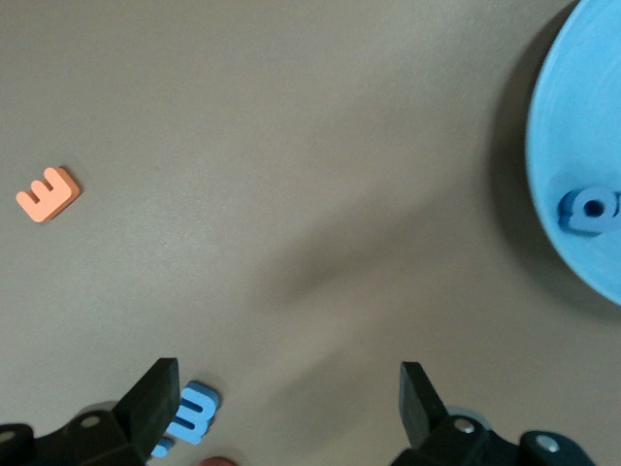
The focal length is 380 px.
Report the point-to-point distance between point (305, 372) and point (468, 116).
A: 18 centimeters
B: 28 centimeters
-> A
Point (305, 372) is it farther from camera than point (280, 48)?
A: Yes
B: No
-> A
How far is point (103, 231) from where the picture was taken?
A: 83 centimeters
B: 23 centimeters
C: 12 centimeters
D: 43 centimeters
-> B
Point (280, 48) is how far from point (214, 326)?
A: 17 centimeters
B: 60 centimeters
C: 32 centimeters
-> A
